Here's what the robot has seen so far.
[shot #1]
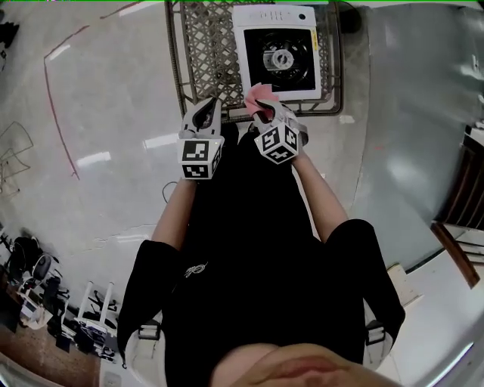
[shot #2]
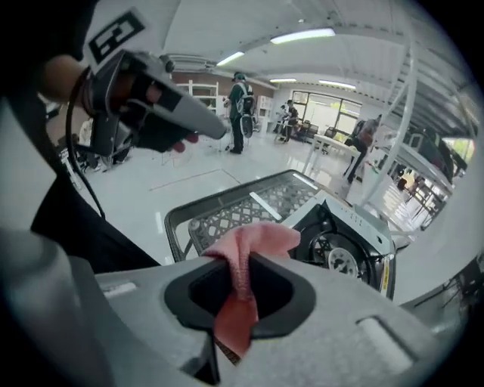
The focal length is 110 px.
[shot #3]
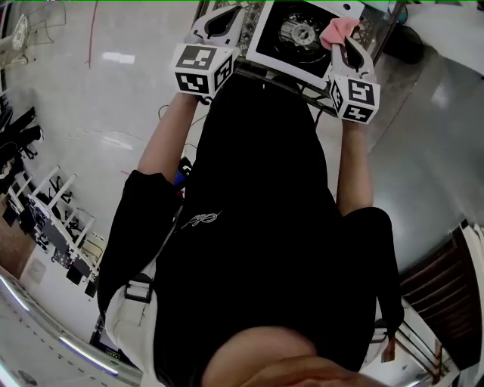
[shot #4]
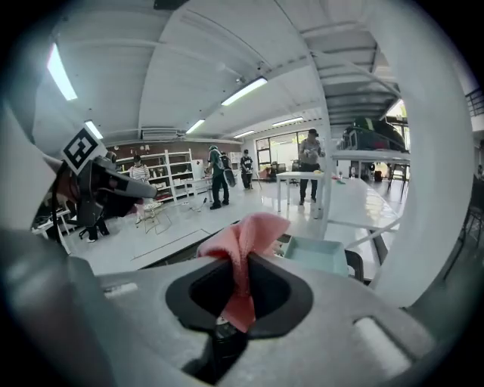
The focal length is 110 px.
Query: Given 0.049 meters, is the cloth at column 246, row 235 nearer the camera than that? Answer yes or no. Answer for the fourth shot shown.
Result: no
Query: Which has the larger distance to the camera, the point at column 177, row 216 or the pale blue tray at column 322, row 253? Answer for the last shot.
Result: the point at column 177, row 216
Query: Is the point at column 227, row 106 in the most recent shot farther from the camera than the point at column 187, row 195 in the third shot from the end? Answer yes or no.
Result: yes
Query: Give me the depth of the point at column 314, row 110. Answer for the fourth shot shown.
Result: approx. 2.86 meters
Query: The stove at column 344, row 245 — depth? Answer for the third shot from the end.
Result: approx. 0.16 meters
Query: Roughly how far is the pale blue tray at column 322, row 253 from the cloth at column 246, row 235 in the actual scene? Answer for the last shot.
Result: approx. 0.40 meters
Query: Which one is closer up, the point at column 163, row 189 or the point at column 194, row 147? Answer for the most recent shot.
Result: the point at column 163, row 189
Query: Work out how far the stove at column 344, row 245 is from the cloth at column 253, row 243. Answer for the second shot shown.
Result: approx. 0.19 meters
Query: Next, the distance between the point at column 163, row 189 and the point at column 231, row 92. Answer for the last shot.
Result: approx. 3.80 meters
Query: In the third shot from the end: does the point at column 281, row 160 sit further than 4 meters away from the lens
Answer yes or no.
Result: no
